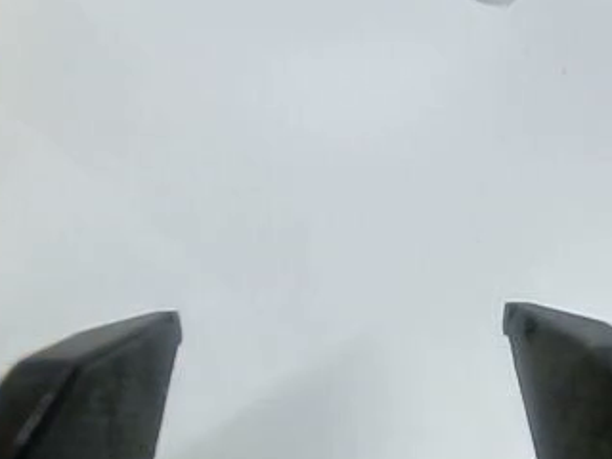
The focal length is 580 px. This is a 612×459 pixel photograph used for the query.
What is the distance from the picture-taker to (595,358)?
0.068 m

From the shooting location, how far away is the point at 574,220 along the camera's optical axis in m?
0.227

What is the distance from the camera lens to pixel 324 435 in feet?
0.457

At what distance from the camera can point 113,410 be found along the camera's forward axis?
0.078m

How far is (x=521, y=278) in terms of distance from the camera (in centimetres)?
19.7

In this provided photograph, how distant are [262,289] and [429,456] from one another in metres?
0.062

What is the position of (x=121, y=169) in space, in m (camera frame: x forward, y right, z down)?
(0.165, -0.050, -0.016)

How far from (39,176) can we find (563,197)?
0.625 ft

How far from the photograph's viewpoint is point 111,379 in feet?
0.255

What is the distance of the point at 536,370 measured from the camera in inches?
3.40

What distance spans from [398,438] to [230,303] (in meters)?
0.056

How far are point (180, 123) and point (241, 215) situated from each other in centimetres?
3.6

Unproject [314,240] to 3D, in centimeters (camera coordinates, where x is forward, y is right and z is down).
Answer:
(17.4, 0.3, 0.3)

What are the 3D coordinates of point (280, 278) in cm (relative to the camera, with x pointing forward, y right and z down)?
(16.2, -0.7, 1.4)

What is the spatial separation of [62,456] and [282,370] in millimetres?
83

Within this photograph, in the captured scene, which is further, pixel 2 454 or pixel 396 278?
pixel 396 278

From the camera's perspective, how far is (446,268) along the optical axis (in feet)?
0.615

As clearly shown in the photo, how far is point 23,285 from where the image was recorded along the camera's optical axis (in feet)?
0.448

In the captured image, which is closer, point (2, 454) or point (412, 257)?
point (2, 454)

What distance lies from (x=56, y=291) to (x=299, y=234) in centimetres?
6.6
